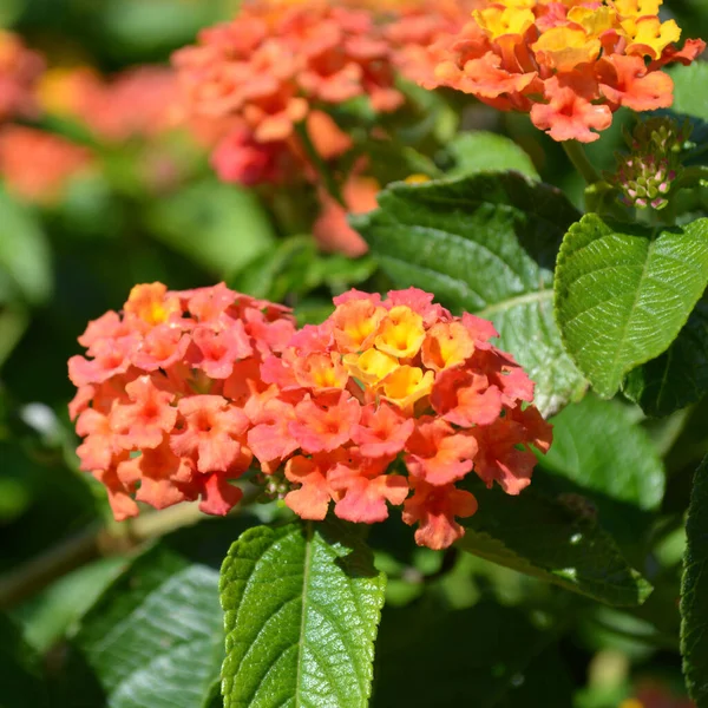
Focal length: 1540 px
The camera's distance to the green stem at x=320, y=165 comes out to 22.5 cm.
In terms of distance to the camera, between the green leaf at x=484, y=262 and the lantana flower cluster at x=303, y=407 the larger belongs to the green leaf.
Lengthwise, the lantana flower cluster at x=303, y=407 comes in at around 5.0 cm.
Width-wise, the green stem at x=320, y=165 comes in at 0.2 cm.
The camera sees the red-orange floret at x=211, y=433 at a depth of 16.3 cm.
